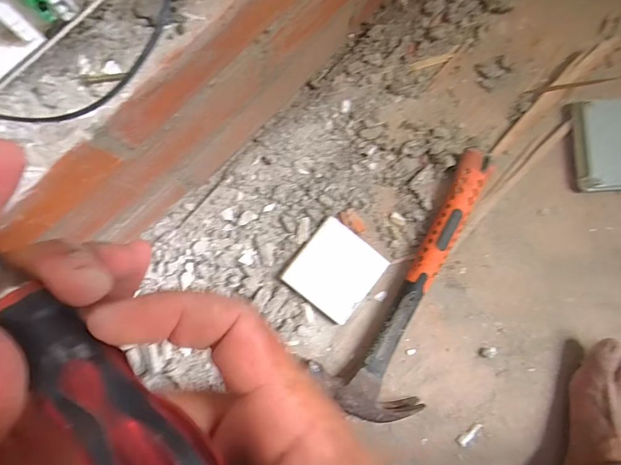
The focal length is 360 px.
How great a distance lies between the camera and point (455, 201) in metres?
0.387

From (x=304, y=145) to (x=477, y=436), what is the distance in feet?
1.233

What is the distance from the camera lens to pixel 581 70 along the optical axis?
0.410 metres

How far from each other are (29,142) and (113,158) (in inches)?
2.04

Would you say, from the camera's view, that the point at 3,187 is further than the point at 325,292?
No

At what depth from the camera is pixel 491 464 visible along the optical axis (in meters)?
0.399

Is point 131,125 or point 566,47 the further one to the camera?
point 566,47

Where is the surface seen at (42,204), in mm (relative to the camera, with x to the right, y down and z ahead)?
(-156, -16, 211)

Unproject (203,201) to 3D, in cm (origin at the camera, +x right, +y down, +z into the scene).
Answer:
(-11.7, -3.4, 39.7)

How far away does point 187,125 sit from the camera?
11.23 inches

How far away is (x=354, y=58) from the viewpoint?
41.3 cm

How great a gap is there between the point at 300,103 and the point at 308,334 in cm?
25.7

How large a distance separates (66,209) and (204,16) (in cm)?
15.2

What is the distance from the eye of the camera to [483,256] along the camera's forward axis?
40.7cm

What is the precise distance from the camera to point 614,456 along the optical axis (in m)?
0.352

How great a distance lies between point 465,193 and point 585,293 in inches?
7.14

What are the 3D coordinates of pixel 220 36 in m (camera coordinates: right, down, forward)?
(-0.055, -0.119, 0.218)

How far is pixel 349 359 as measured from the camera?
39.6 centimetres

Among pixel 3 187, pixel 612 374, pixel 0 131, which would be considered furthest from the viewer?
pixel 612 374

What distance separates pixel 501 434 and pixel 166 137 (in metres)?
0.455

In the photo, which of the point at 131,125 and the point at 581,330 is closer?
the point at 131,125

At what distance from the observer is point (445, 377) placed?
40.0 centimetres

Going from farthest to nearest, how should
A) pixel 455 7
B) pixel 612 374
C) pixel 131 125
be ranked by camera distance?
pixel 455 7 → pixel 612 374 → pixel 131 125
